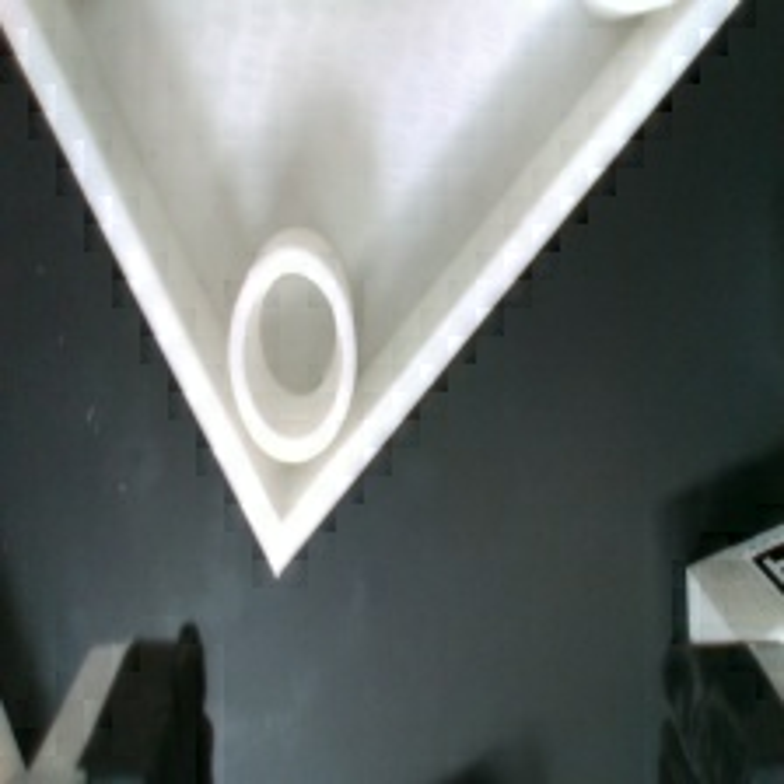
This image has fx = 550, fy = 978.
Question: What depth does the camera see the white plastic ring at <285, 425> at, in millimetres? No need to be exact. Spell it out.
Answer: One hundred fifty millimetres.

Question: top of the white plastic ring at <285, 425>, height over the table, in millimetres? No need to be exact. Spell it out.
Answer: Thirty-two millimetres.

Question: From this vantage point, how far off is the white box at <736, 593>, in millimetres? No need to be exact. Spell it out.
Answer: One hundred eighty-seven millimetres.

